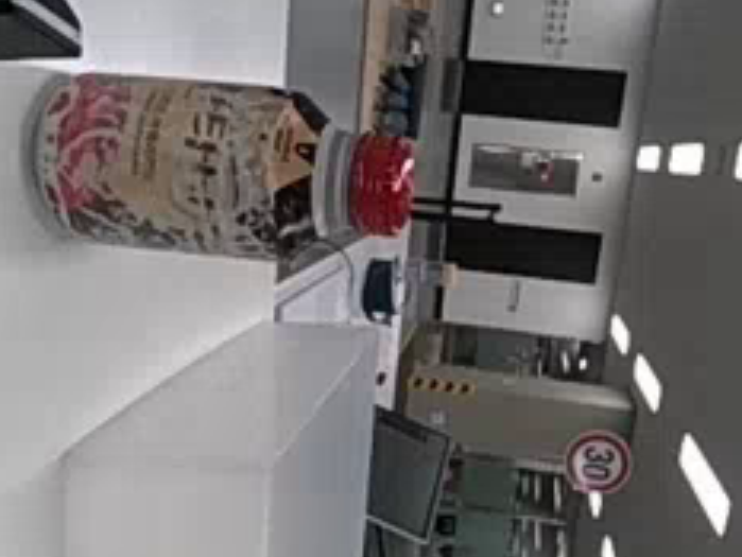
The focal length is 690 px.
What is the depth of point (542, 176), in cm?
732.0
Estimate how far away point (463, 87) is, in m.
7.237
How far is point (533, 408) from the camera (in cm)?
674.0
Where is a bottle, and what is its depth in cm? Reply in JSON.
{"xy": [195, 167], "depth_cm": 23.3}
